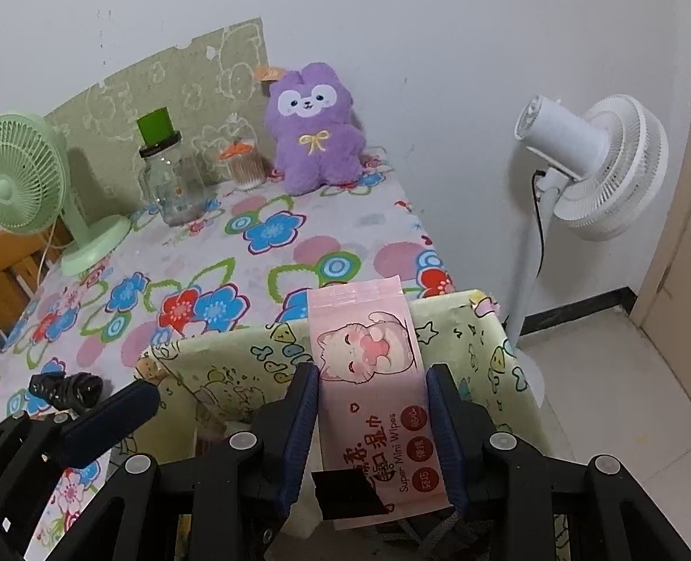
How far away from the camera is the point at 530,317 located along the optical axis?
102.4cm

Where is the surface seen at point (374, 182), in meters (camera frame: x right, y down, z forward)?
(0.041, -0.141, 0.498)

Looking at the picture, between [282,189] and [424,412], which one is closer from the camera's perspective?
[424,412]

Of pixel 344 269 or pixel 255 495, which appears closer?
pixel 255 495

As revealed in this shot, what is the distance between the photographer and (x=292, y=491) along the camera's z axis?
7.2cm

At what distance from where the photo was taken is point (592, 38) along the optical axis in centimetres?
47.3

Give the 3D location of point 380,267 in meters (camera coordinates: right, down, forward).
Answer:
(0.034, -0.013, 0.352)

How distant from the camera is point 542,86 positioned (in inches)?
21.86

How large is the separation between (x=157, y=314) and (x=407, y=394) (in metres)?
0.343

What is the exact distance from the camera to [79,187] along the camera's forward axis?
0.581 metres

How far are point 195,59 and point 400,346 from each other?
0.609 meters

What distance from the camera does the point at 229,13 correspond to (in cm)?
44.2

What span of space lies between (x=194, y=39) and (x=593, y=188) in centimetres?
71.4

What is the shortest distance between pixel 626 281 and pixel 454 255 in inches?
29.19

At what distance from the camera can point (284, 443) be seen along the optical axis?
78 millimetres

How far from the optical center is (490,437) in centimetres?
7.4
